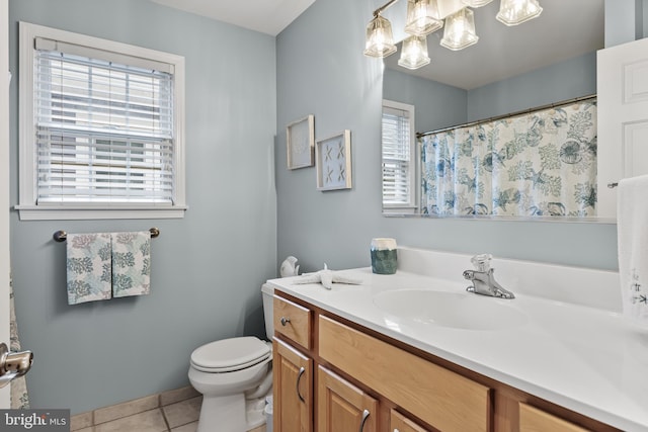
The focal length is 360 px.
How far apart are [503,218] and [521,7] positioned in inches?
27.3

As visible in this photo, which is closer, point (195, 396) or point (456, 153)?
point (456, 153)

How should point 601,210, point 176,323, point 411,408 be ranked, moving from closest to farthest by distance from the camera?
point 411,408
point 601,210
point 176,323

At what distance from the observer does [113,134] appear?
6.86ft

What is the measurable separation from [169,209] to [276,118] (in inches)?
39.5

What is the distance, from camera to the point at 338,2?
6.44 ft

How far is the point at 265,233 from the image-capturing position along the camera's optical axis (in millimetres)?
2594

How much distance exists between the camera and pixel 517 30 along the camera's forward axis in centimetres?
120

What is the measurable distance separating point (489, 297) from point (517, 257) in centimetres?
21

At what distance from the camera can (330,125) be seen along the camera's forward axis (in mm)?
2055

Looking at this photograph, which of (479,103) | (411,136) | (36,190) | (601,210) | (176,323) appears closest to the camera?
(601,210)

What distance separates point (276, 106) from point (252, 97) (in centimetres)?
19

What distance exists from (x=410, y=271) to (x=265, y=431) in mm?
1256

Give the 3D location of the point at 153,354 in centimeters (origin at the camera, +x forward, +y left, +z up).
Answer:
(219, 105, -85)

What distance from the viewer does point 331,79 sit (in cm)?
204

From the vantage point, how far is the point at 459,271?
1.32 meters

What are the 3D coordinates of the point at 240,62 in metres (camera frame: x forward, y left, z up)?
(2.47, 0.58, 1.07)

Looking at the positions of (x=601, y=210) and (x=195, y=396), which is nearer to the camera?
(x=601, y=210)

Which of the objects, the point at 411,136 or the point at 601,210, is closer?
the point at 601,210

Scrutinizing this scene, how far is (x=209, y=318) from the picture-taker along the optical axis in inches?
93.4

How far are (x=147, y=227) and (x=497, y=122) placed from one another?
1960 mm

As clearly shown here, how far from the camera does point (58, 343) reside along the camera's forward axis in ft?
6.33

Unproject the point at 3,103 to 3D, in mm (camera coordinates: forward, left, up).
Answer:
(624, 562, 197)
